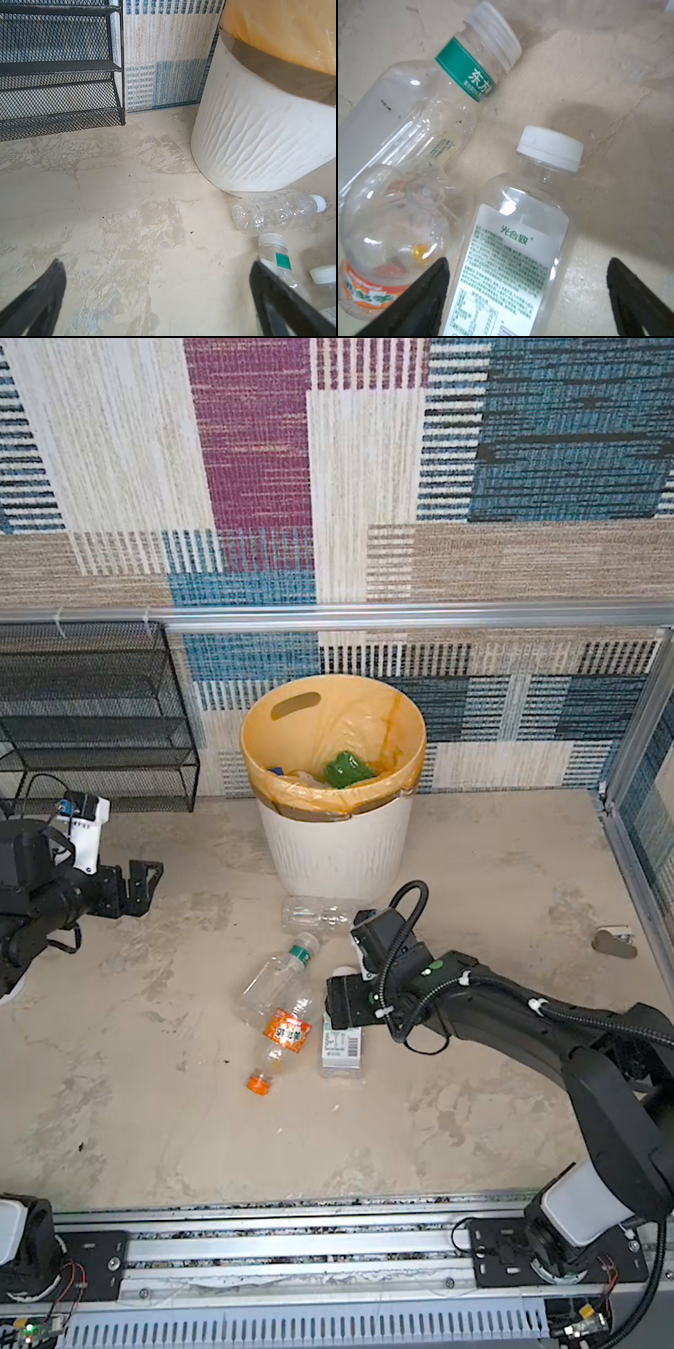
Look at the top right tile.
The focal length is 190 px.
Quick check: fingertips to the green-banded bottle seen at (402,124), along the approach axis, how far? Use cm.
5.5 cm.

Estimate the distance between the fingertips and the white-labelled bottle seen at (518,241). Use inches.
0.7 in.

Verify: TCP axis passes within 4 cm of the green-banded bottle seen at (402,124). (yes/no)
No.

